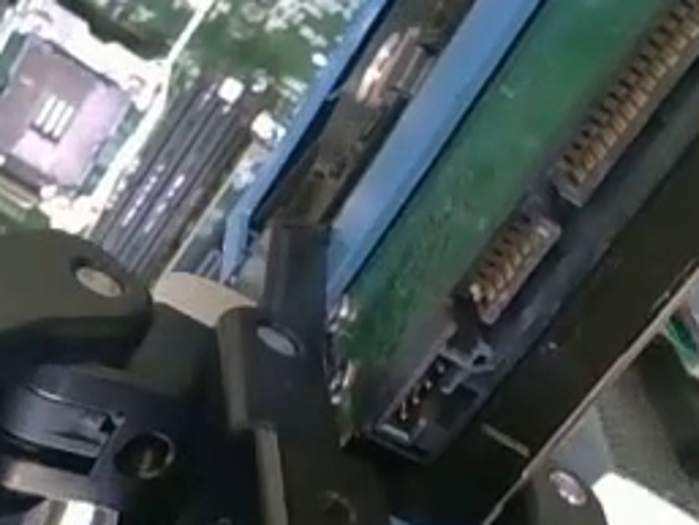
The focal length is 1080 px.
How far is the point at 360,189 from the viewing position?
0.16 m

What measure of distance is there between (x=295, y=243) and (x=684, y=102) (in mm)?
59

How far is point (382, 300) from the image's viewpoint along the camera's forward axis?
0.439ft

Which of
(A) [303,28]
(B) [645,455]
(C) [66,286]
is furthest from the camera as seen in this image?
(A) [303,28]

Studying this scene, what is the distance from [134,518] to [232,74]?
1.311ft

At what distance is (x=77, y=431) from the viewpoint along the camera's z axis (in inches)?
4.11

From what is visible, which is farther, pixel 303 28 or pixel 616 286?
pixel 303 28

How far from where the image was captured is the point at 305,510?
8.9 cm

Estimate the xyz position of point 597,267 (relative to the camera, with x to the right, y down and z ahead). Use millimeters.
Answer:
(25, 1, 112)

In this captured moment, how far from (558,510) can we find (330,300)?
4.0 centimetres

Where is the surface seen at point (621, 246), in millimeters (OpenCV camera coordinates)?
(28, -2, 110)

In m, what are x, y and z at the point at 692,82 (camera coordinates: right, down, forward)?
(0.033, -0.017, 0.106)

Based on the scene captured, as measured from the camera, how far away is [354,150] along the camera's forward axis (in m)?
0.17

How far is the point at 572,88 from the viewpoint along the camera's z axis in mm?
117

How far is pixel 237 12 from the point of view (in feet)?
1.57

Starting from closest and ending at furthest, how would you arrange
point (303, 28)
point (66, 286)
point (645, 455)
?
point (66, 286) < point (645, 455) < point (303, 28)

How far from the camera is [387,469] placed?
122 millimetres

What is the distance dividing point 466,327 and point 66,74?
40.7 cm

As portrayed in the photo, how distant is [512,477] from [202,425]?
3.6cm

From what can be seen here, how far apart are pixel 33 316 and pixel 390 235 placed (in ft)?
0.18

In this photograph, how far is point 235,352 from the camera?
0.11 m

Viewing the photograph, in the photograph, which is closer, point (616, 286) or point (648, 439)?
point (616, 286)
